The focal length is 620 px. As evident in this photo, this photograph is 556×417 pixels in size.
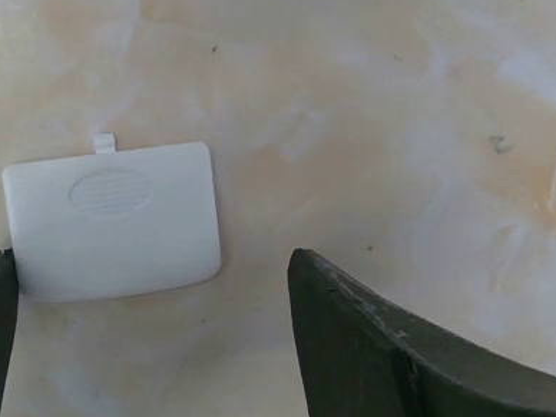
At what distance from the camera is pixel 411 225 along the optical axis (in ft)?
0.554

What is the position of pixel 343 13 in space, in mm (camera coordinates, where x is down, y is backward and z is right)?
(-46, -149, 15)

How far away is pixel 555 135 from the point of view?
0.173 m

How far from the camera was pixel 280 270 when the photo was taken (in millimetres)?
163

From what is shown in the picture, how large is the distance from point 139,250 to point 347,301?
6.0 centimetres

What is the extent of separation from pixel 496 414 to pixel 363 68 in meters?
0.105

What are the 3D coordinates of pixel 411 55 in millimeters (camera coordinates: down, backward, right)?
(-37, -156, 31)

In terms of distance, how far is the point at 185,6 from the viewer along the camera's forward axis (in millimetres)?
138

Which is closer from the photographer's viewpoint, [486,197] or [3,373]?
[3,373]

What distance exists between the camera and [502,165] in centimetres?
17.1

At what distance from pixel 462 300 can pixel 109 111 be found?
107mm

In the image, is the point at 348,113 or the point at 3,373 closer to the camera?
the point at 3,373

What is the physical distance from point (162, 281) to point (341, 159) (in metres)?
0.054

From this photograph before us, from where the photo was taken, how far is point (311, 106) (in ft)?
0.501

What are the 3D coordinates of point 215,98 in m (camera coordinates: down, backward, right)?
(-0.026, -0.146, -0.015)

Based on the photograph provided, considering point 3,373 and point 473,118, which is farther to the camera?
point 473,118

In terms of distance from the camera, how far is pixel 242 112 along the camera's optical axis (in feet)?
0.488

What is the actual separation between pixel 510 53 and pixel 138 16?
3.62 inches

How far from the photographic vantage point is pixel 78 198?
0.470ft

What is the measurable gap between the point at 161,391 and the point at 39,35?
3.78 inches

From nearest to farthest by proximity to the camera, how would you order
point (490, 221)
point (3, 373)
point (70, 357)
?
point (3, 373), point (70, 357), point (490, 221)

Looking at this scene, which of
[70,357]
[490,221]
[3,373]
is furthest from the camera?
[490,221]

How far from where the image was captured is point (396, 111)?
0.159m
